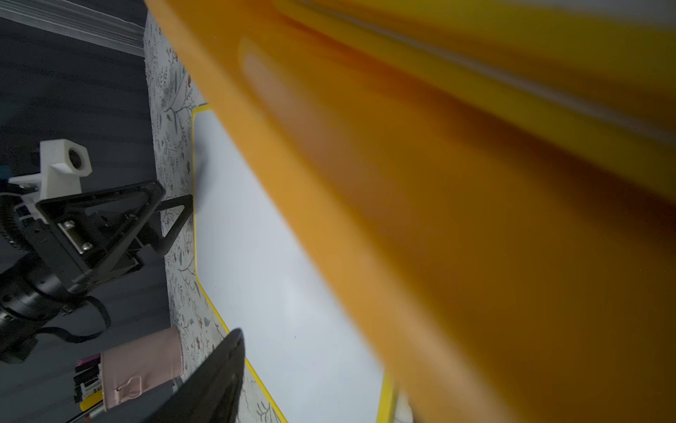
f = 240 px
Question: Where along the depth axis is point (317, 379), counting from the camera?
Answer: Its depth is about 14.3 centimetres.

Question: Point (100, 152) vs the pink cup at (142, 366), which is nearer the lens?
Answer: The pink cup at (142, 366) is closer.

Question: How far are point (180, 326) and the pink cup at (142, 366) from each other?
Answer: Estimated: 7.7 centimetres.

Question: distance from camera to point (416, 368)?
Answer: It's roughly 6.3 centimetres from the lens.

